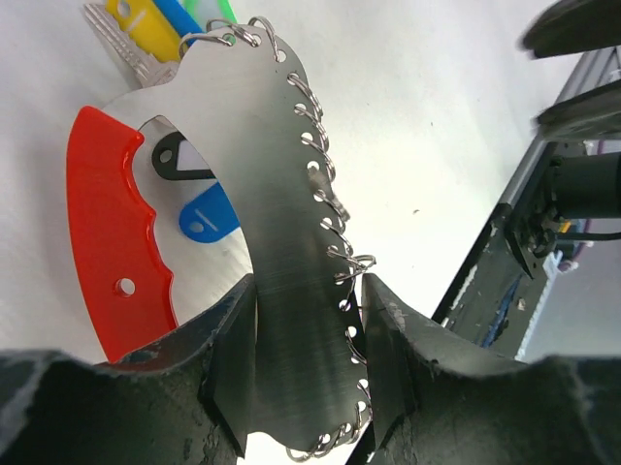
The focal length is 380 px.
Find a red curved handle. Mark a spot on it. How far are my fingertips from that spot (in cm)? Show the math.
Where the fingertips would meet: at (310, 280), depth ≈ 14.9 cm
Red curved handle: at (111, 218), depth ≈ 12.1 cm
Forward = object depth - fingertip depth = 12.1 - 14.9 = -2.8 cm
Right of the fingertips ≈ -6.3 cm
Down from the fingertips ≈ -2.3 cm
Total distance = √(forward² + right² + down²) = √((-2.8)² + (-6.3)² + (-2.3)²) = 7.3 cm
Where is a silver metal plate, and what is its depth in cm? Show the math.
Location: (229, 101)
Opposite edges: (187, 54), (353, 406)
Size in the image = √((353 - 187)² + (406 - 54)²) = 389 px
Real size ≈ 12.8 cm
Distance from the camera = focal length · real size / size in the image = 380 · 12.8 / 389 = 12.5 cm
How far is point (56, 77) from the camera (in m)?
0.137
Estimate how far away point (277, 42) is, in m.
0.125
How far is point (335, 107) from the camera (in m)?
0.219
